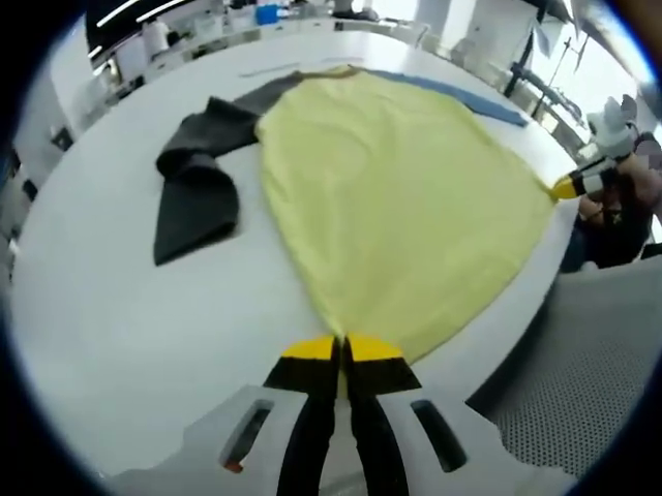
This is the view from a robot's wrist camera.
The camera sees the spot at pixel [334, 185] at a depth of 0.173 meters.
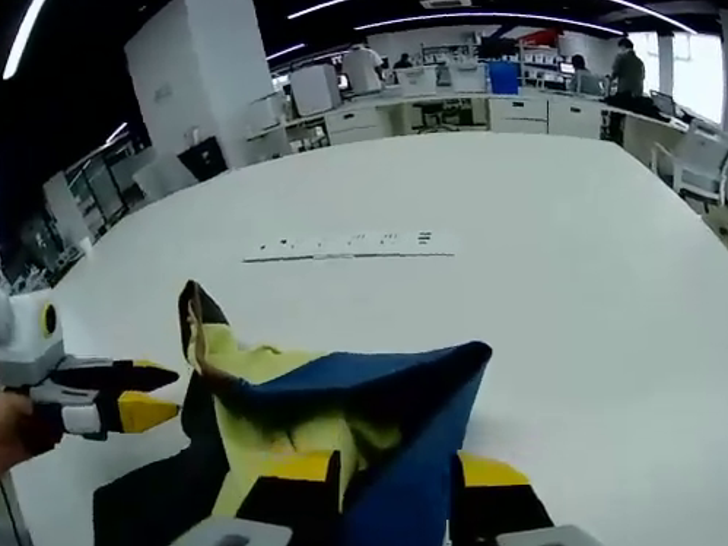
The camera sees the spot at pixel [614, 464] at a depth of 0.113 meters.
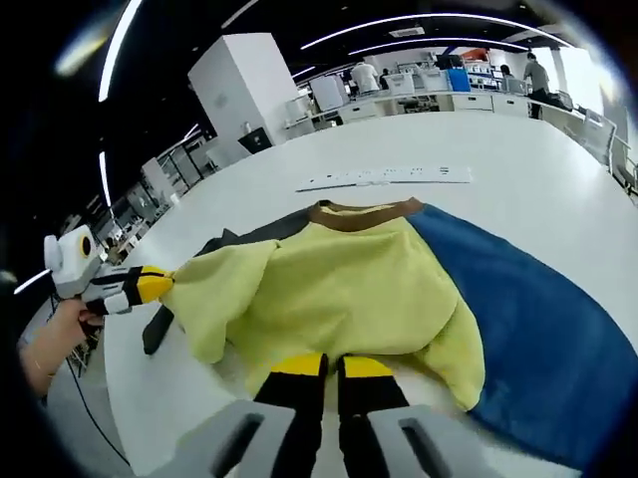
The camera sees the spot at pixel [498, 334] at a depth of 0.094 meters.
